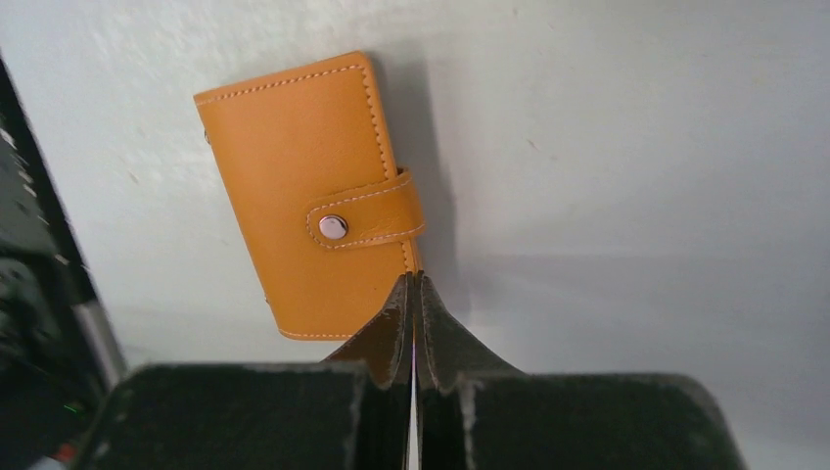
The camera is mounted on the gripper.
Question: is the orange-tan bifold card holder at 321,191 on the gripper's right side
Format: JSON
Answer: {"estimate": false}

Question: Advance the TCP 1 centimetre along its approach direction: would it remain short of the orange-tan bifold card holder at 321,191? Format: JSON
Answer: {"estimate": true}

